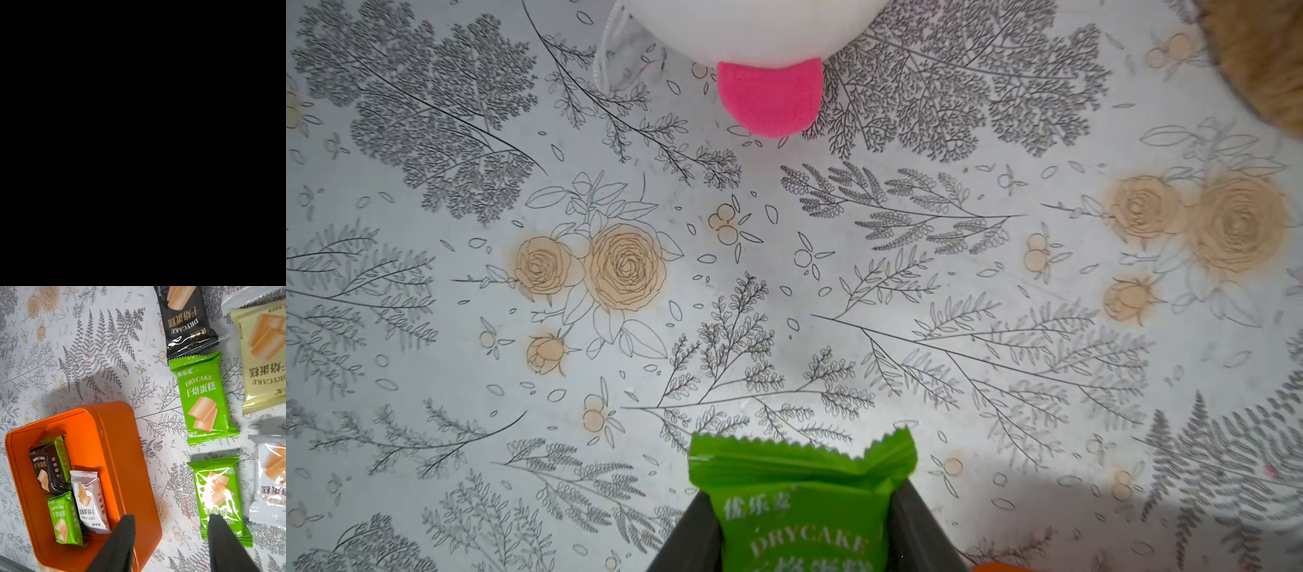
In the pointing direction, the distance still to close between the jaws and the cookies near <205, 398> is 10.5cm.
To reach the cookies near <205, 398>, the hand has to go right.
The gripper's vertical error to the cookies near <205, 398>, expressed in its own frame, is 2.3cm up.
